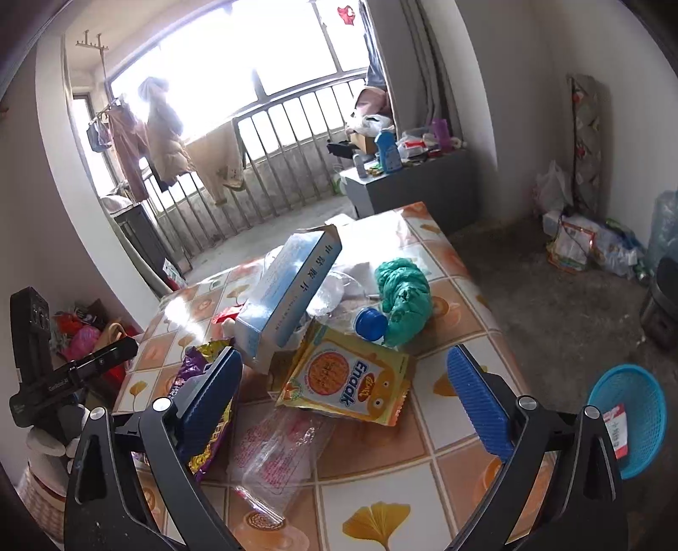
Operator: For a 1 cm opening, is the blue bottle cap narrow enough?
Options: Yes | No
Robot: No
Operator: Ranking the yellow snack packet and the blue bottle cap by distance from the camera, which comes out farther?
Options: the blue bottle cap | the yellow snack packet
Robot: the blue bottle cap
Operator: the depth at the bunched-up green plastic bag?
Options: 25.0 cm | 41.1 cm
Robot: 25.0 cm
Operator: Work out how far the blue bottle cap near [371, 324] is from the tabletop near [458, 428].
Options: 41.9 cm | 12.9 cm | 75.4 cm | 23.2 cm
Robot: 12.9 cm
